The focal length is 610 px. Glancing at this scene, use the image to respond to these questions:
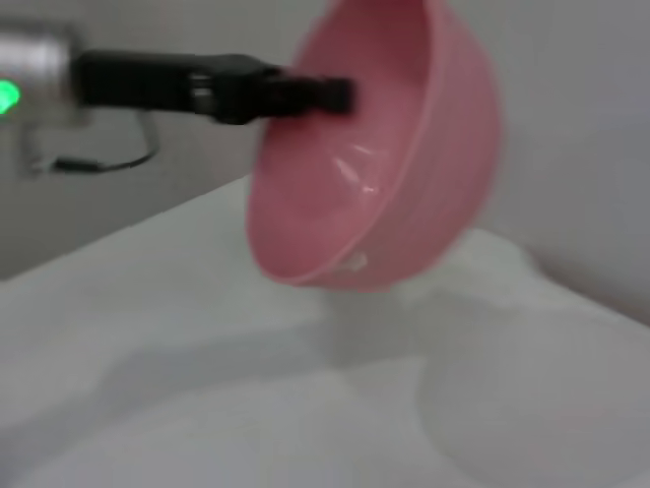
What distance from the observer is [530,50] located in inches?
17.50

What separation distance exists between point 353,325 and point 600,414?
7.83 inches

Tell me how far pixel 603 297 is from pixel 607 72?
18.8 cm

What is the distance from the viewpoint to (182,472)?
44.2cm

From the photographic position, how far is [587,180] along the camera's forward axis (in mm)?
464

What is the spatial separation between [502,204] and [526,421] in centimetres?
21.8

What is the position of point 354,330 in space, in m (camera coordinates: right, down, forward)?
(0.019, 0.071, 0.511)

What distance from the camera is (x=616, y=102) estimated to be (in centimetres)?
41.5

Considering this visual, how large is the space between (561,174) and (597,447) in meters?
0.207

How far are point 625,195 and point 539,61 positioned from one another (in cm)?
11.4

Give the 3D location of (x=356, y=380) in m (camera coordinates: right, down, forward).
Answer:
(0.019, 0.102, 0.466)

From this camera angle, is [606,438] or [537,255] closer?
[606,438]

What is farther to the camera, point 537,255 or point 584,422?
point 537,255

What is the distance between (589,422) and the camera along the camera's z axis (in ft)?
1.296

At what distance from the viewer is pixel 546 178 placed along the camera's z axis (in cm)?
49.7

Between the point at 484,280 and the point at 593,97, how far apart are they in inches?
6.90

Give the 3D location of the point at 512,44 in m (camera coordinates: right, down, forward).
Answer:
(0.133, -0.148, 0.456)

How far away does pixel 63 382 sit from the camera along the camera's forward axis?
1.811ft

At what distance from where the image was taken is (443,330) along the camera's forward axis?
49.0 cm

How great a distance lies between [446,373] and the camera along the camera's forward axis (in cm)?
45.2
